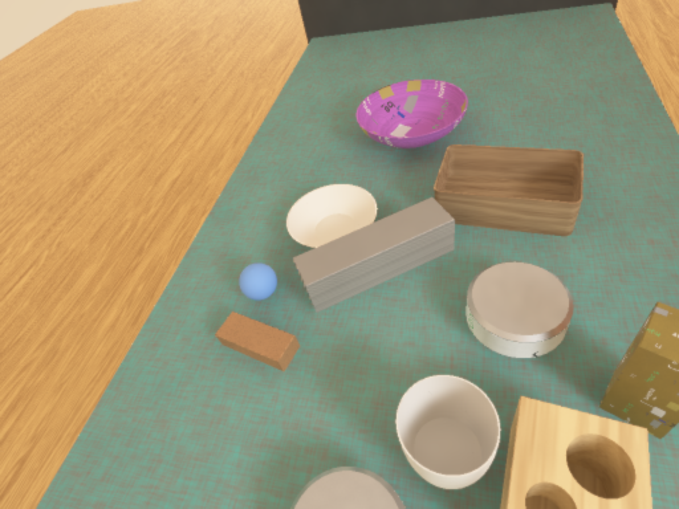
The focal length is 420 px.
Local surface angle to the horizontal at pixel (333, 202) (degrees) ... 40°
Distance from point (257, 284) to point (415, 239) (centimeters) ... 16.6 centimetres
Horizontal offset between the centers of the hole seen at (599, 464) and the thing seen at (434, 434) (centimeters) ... 8.8 centimetres
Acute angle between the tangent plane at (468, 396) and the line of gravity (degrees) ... 4°
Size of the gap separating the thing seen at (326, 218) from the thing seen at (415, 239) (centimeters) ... 0.6 centimetres
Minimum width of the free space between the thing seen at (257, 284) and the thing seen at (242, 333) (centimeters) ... 2.2 centimetres
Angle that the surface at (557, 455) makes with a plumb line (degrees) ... 90°
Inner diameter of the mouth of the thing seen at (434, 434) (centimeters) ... 6.4 centimetres
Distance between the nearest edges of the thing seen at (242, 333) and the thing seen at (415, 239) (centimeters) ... 3.9 centimetres
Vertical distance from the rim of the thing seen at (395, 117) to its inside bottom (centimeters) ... 4.4 centimetres
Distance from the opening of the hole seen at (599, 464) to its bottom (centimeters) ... 6.1 centimetres
